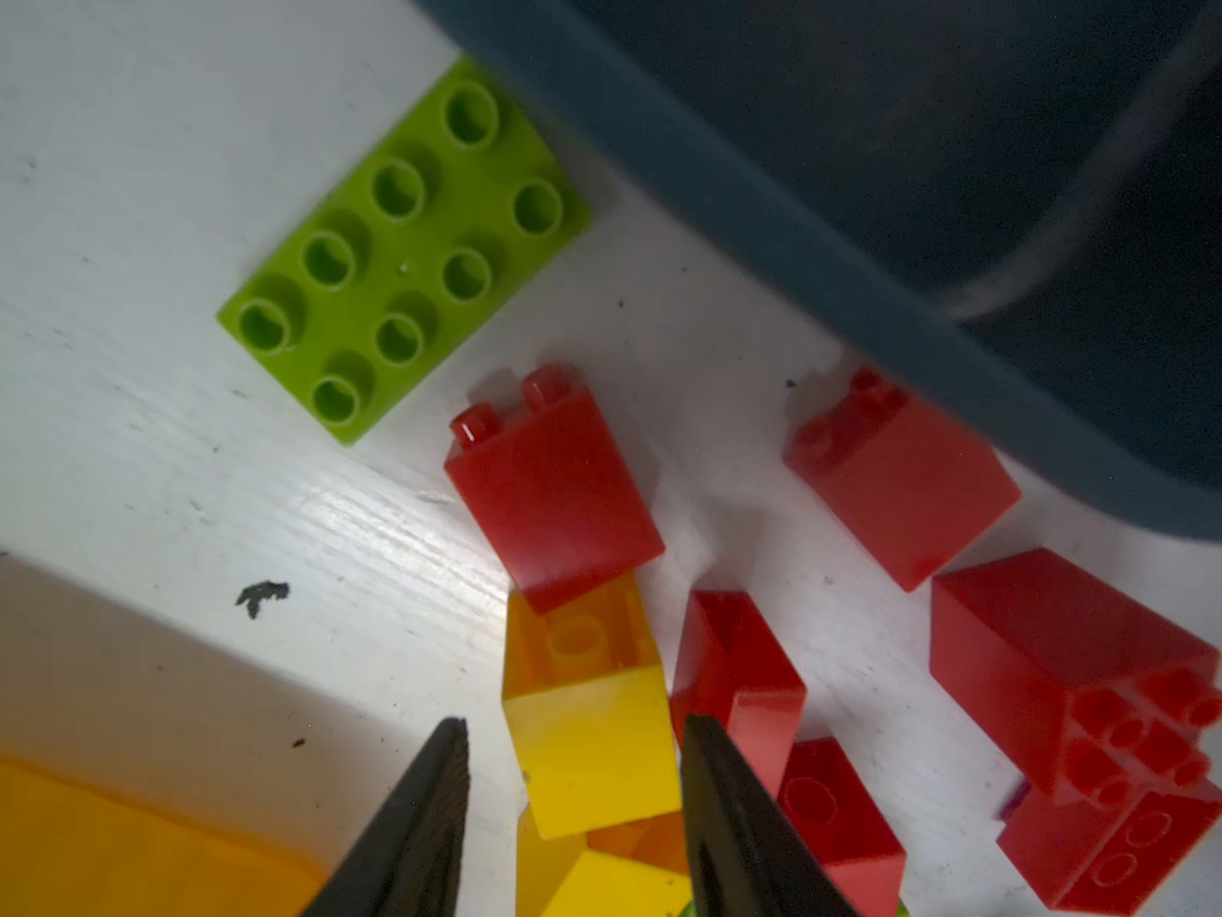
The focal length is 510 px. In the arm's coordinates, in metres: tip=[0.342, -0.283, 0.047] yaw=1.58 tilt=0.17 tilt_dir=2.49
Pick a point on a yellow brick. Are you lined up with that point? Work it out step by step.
Yellow brick: pixel (586, 708)
Where the gripper would land: (579, 723)
Gap right in the image ~ 0.001 m
Gap up in the image ~ 0.003 m
Image right, in the arm's axes = (cos(yaw), sin(yaw)) = (cos(1.58), sin(1.58)) = (-0.009, 1.000)
Image up, in the arm's axes = (-sin(yaw), cos(yaw)) = (-1.000, -0.009)
Move = gap right * image right + gap up * image up = 0.001 * (-0.009, 1.000) + 0.003 * (-1.000, -0.009) = (-0.003, 0.001) m
New position = tip + move = (0.342, -0.283) + (-0.003, 0.001) = (0.339, -0.282) m
Length of the move = sqrt((-0.003)**2 + 0.001**2) = 0.003 m
Lined up (within 0.02 m)? 0.003 < 0.02, so yes
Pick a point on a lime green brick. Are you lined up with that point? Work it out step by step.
Lime green brick: pixel (459, 205)
Where the gripper would land: (579, 723)
Gap right in the image ~ -0.018 m
Gap up in the image ~ 0.087 m
Image right, in the arm's axes = (cos(yaw), sin(yaw)) = (cos(1.58), sin(1.58)) = (-0.009, 1.000)
Image up, in the arm's axes = (-sin(yaw), cos(yaw)) = (-1.000, -0.009)
Move = gap right * image right + gap up * image up = -0.018 * (-0.009, 1.000) + 0.087 * (-1.000, -0.009) = (-0.087, -0.019) m
New position = tip + move = (0.342, -0.283) + (-0.087, -0.019) = (0.255, -0.302) m
Length of the move = sqrt((-0.087)**2 + (-0.019)**2) = 0.089 m
Lined up (within 0.02 m)? 0.089 >= 0.02, so no
